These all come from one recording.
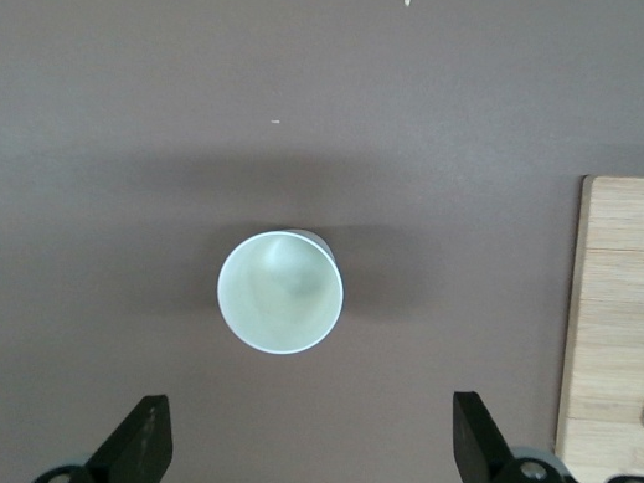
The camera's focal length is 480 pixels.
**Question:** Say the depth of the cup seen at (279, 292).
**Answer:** 37.1 cm

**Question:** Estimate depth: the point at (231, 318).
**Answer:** 30.2 cm

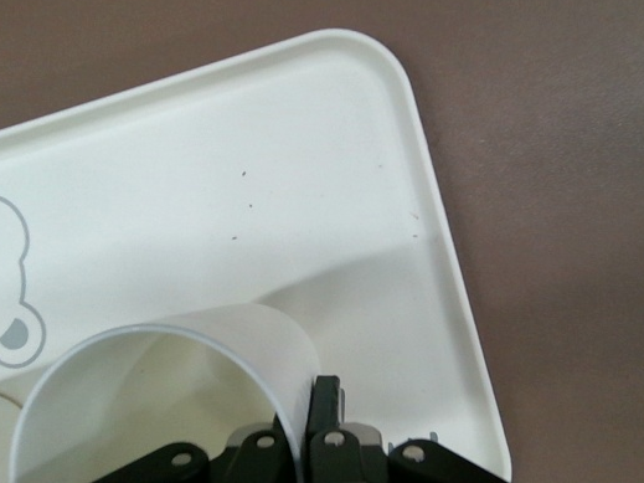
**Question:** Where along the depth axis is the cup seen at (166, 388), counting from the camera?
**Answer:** 19.3 cm

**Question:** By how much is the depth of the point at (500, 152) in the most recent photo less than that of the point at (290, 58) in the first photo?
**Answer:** 14.3 cm

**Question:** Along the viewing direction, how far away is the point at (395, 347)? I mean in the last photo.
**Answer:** 21.0 cm

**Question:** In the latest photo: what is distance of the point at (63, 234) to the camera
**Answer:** 22.6 cm

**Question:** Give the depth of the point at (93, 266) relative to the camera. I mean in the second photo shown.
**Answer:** 22.5 cm

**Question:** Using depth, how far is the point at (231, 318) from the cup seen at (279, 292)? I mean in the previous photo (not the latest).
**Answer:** 7.3 cm

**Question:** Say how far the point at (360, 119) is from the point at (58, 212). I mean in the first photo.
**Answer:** 24.4 cm

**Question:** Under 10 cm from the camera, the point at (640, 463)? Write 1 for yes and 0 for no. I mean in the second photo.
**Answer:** 0

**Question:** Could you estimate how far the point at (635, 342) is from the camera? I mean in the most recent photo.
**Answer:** 20.1 cm

